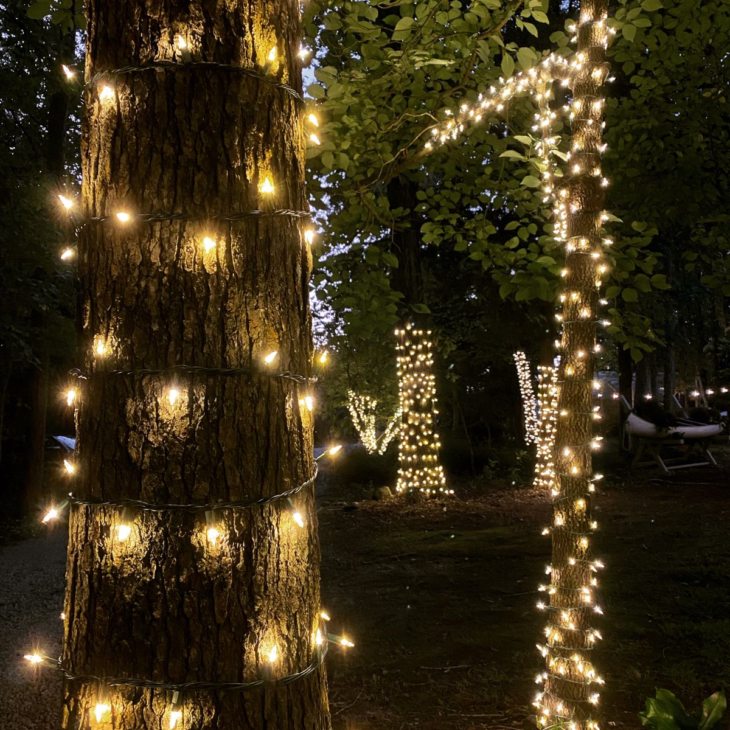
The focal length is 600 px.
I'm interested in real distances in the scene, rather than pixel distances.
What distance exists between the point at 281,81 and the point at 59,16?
2524 millimetres

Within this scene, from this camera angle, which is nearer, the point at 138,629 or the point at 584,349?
the point at 138,629

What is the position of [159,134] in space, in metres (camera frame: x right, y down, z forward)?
(-0.53, -0.59, 1.55)

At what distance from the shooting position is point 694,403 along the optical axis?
26.4 metres

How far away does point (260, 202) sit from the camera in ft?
5.29

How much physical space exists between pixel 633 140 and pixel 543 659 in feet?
16.3

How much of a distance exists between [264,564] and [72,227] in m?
1.09

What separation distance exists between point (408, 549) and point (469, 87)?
5.49 metres

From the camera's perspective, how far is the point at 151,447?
4.87ft

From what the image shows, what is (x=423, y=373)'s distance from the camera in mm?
10859

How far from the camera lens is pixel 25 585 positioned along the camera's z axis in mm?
7305

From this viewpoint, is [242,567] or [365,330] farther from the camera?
[365,330]

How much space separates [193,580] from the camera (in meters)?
1.45

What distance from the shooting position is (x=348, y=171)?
14.8 ft

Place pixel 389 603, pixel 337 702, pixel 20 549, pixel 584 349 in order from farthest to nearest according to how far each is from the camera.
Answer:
1. pixel 20 549
2. pixel 389 603
3. pixel 337 702
4. pixel 584 349

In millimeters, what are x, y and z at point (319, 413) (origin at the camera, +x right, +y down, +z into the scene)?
(-1550, 1653, 20359)

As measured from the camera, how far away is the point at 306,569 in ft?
5.37

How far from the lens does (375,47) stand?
383 cm

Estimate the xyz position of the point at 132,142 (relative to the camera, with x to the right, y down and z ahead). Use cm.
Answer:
(-60, -58, 157)

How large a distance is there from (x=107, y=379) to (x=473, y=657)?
3.72 m

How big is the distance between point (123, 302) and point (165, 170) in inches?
13.9

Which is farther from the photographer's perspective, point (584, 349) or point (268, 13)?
point (584, 349)

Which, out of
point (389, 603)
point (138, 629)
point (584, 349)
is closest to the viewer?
point (138, 629)
